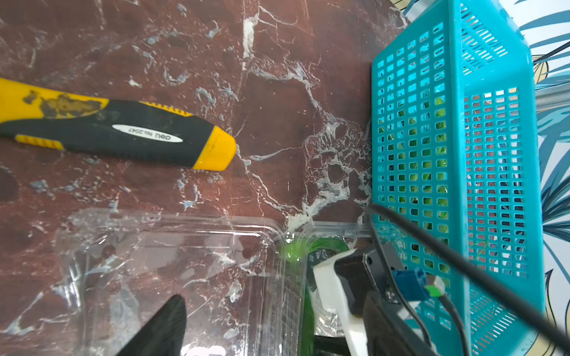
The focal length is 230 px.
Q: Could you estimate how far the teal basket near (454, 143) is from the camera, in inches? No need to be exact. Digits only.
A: 8
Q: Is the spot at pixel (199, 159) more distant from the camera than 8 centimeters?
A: Yes.
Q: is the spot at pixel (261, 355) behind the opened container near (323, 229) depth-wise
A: No.
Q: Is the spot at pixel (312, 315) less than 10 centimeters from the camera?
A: No.
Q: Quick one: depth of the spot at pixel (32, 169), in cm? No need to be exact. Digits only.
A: 12
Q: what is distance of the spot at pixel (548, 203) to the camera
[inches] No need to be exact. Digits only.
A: 21
